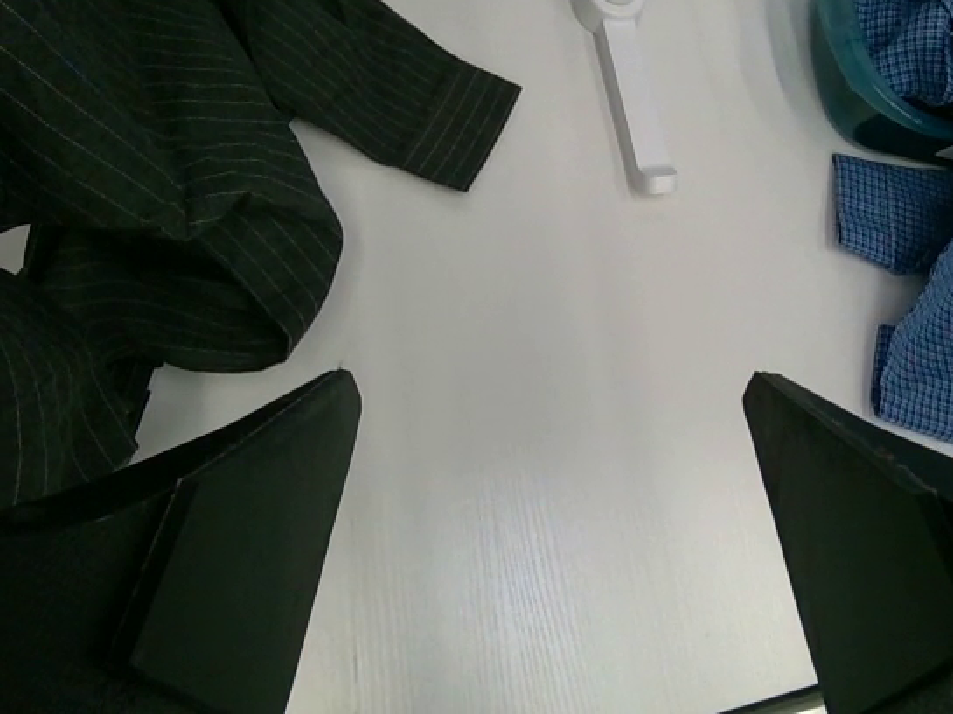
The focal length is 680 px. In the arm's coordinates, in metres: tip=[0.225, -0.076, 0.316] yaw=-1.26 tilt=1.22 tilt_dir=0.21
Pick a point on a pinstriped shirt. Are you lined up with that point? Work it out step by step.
Pinstriped shirt: pixel (165, 42)
Going straight down, the gripper lands at: (424, 490)
Gap right in the picture ≈ -0.167 m
Gap up in the picture ≈ 0.221 m
Picture right, in the arm's axes = (cos(yaw), sin(yaw)) = (cos(-1.26), sin(-1.26)) = (0.306, -0.952)
Picture up, in the arm's axes = (-sin(yaw), cos(yaw)) = (0.952, 0.306)
Move = gap right * picture right + gap up * picture up = -0.167 * (0.306, -0.952) + 0.221 * (0.952, 0.306) = (0.159, 0.227) m
Goal = tip + move = (0.225, -0.076) + (0.159, 0.227) = (0.384, 0.151) m
Length of the move = sqrt(0.159^2 + 0.227^2) = 0.277 m
Lined up (within 0.02 m)? 0.277 >= 0.02, so no
